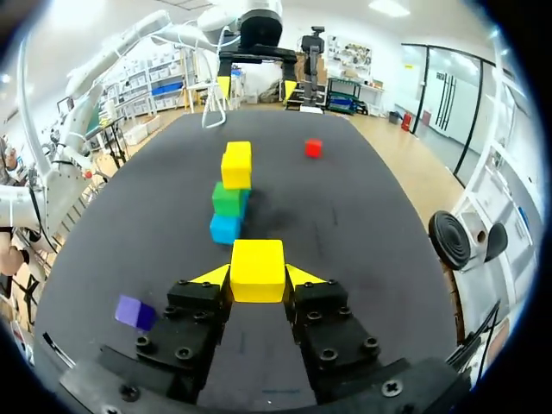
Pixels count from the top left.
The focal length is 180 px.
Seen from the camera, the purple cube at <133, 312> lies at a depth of 11.7 centimetres.
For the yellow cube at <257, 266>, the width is 2.9 centimetres.
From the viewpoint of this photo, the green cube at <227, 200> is 19.7 centimetres away.
